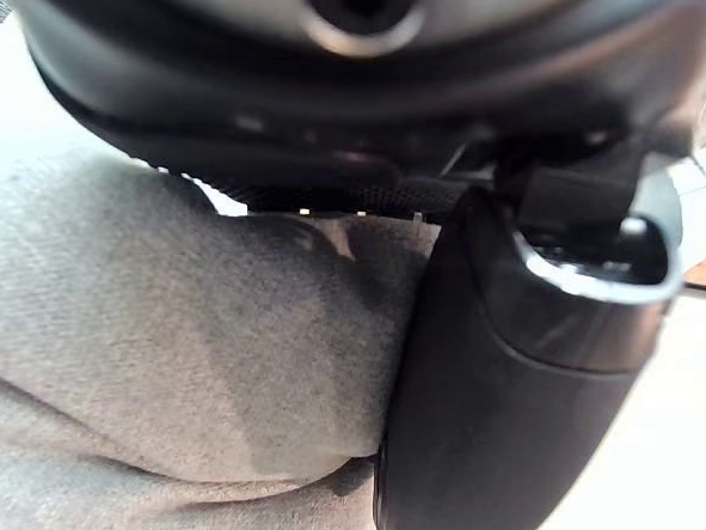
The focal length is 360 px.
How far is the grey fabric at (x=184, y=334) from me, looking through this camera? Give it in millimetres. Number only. 62
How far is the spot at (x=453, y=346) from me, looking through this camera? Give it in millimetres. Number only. 59
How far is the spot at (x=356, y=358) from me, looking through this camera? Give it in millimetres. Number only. 65
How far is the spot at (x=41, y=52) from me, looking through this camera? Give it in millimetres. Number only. 51
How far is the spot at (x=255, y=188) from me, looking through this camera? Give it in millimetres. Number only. 71
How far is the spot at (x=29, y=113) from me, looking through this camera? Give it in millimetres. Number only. 74
